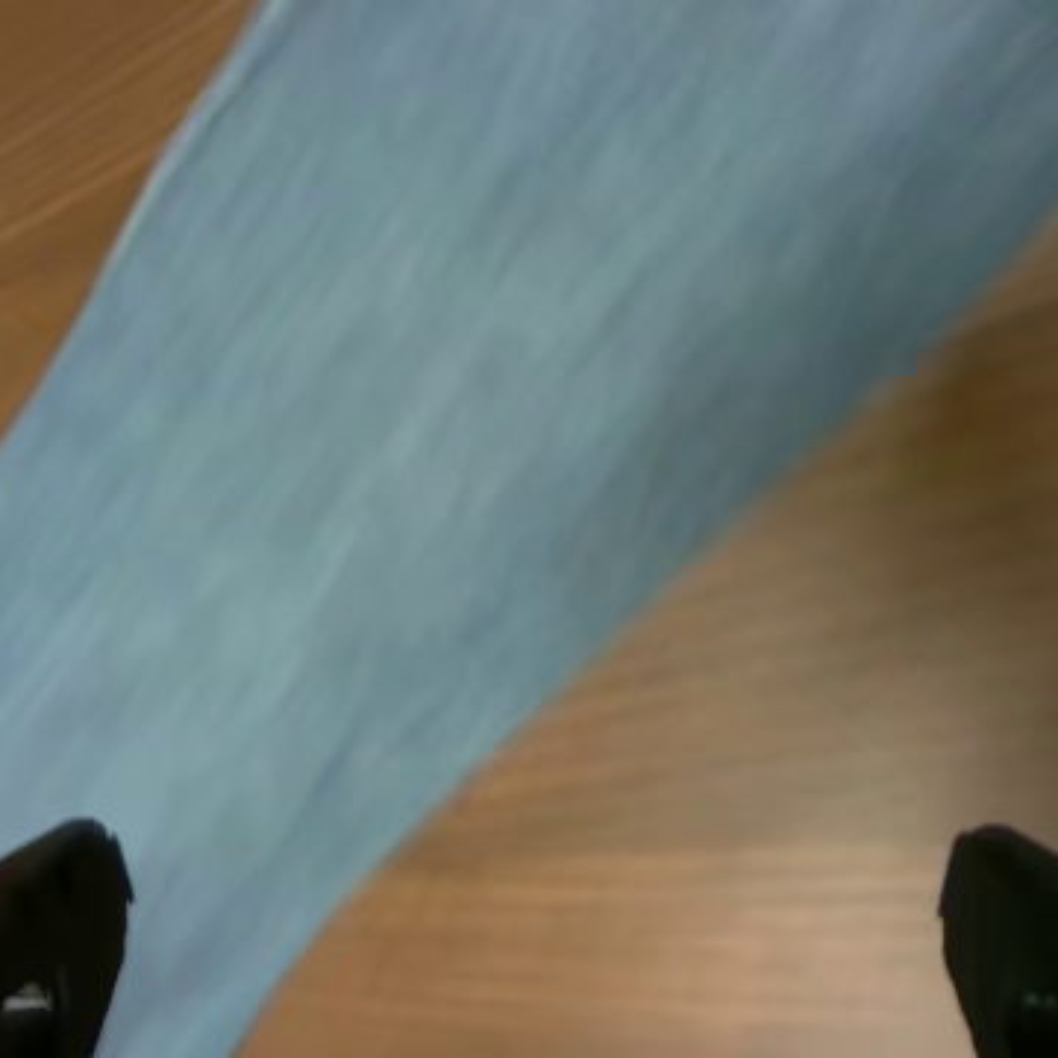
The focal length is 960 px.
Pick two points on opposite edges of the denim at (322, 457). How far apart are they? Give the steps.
Actual size: about 17.5 cm
Edges: (114, 248), (556, 692)
Apparent size = sqrt((556 - 114)^2 + (692 - 248)^2) = 626 px
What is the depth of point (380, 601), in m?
0.265
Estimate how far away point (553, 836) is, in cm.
26.5
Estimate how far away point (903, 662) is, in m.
0.216
